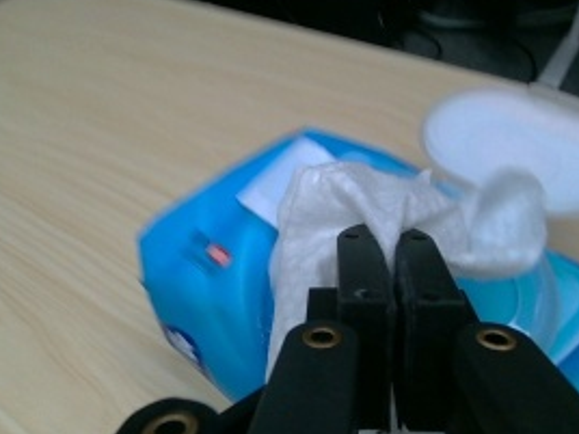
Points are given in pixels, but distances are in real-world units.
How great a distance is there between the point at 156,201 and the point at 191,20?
268 millimetres

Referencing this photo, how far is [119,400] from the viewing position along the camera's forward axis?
0.719 feet

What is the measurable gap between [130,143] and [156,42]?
159mm

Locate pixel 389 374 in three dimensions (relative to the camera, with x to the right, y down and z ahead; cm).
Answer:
(1.6, 2.5, 7.4)

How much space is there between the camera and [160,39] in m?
0.469

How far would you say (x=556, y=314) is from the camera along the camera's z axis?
148mm

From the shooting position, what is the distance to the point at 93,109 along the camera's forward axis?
0.392 meters

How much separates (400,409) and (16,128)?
1.302 feet

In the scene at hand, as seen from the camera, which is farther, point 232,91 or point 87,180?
point 232,91

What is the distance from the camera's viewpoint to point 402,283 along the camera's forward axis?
0.078 meters

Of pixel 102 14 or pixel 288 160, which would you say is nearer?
pixel 288 160

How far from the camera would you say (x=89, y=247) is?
0.288 meters

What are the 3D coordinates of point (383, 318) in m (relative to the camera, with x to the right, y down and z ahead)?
(0.015, 0.016, 0.071)

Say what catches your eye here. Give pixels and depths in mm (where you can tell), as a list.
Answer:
- blue wipes pack (212, 279): 180 mm
- white wipe (353, 199)

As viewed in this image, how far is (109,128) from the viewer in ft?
1.216

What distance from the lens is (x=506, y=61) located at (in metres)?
1.542

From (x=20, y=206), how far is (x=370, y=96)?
0.847ft

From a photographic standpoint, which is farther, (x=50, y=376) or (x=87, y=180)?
(x=87, y=180)
